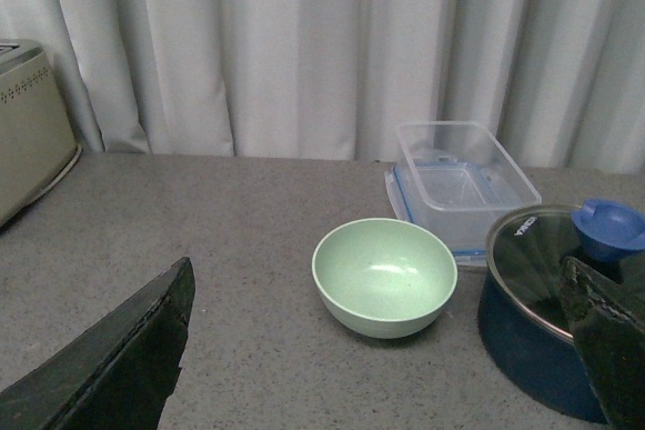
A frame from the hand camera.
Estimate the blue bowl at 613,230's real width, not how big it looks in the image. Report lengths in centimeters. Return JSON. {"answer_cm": 5.3}
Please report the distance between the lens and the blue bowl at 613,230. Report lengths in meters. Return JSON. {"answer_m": 0.343}
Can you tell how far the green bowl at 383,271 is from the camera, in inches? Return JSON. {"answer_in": 18.7}
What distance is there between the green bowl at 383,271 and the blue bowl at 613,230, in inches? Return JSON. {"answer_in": 8.7}
